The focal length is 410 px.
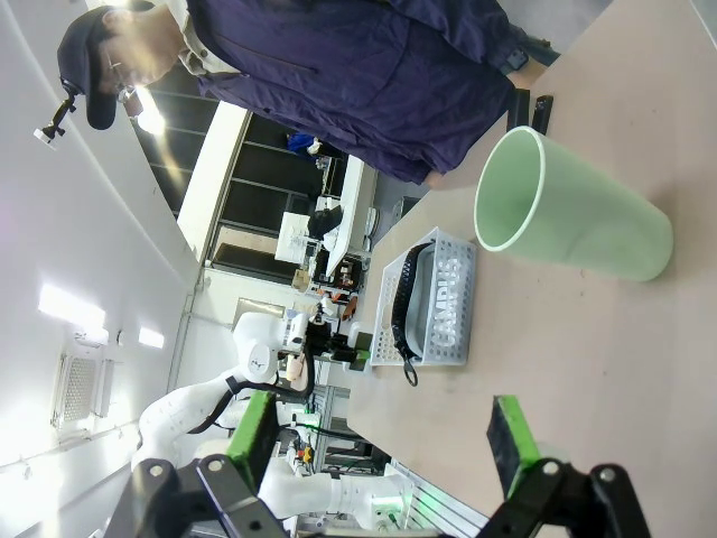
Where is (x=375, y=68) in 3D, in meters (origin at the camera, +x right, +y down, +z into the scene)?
(0.026, -0.345, 0.609)

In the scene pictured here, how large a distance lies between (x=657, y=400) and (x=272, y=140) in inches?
245.95

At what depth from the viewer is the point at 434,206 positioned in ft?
2.87

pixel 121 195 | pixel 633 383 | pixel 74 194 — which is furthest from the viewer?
pixel 121 195

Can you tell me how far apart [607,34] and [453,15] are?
0.26m

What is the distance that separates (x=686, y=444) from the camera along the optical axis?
0.21 meters

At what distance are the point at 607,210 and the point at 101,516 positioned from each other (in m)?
4.23

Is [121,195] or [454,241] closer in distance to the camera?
[454,241]

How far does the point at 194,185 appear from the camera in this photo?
5.41m

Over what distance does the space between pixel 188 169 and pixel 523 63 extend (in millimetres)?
5333

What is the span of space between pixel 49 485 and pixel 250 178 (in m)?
5.07

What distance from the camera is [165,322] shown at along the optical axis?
4776 mm

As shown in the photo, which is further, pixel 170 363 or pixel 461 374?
pixel 170 363

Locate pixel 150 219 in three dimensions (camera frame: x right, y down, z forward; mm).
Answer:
(-2201, -624, 3854)

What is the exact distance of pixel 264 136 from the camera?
19.200 ft

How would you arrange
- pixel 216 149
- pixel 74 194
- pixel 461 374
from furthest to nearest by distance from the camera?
pixel 216 149 > pixel 74 194 > pixel 461 374

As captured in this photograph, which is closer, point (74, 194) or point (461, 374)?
point (461, 374)

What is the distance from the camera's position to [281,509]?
0.88m

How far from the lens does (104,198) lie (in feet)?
9.11

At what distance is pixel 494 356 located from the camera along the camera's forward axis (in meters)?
0.51

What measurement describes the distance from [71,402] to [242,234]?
164.13 inches

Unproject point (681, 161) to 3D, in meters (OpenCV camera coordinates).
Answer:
(0.274, -0.099, 0.258)

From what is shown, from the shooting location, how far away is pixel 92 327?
2.75 m
